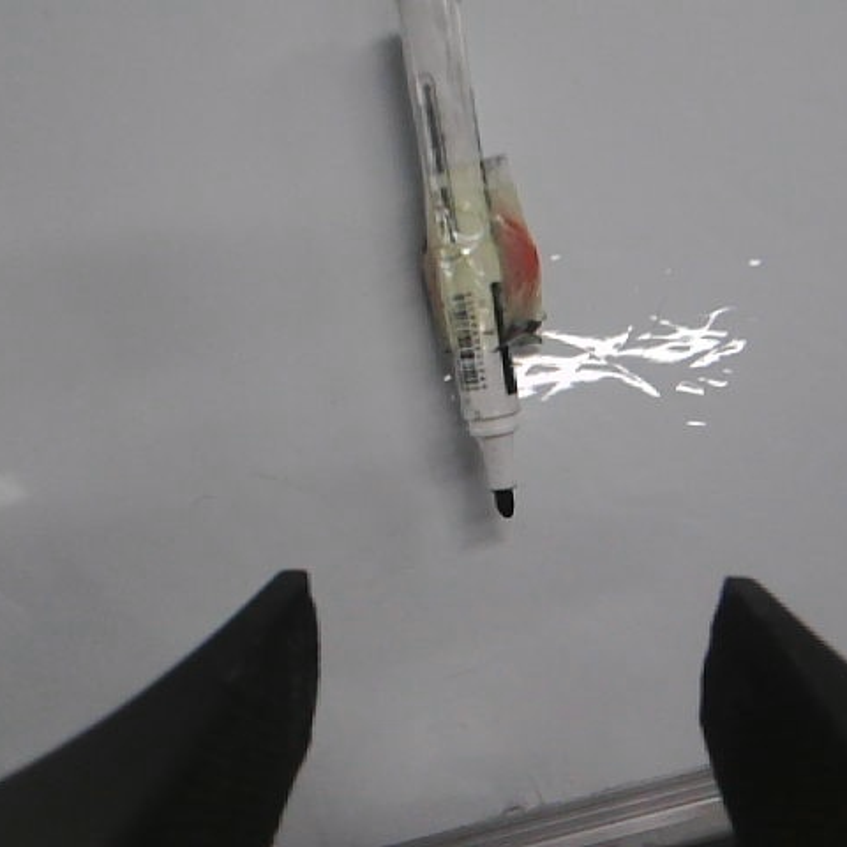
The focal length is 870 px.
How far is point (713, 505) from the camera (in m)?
0.24
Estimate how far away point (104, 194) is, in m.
0.22
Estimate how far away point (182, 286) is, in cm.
22.1
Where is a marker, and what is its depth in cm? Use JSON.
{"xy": [464, 265], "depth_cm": 20.7}
